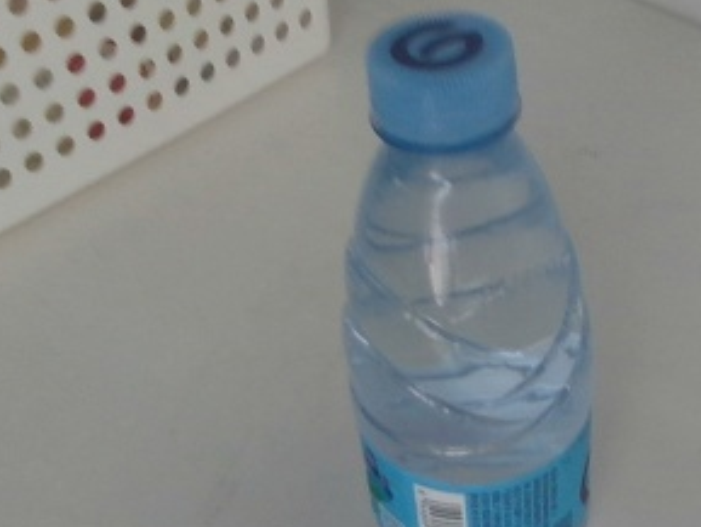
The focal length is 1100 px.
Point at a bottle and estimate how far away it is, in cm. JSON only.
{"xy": [466, 314], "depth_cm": 24.8}
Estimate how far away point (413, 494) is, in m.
0.282
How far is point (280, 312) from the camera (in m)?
0.430
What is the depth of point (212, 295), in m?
0.441
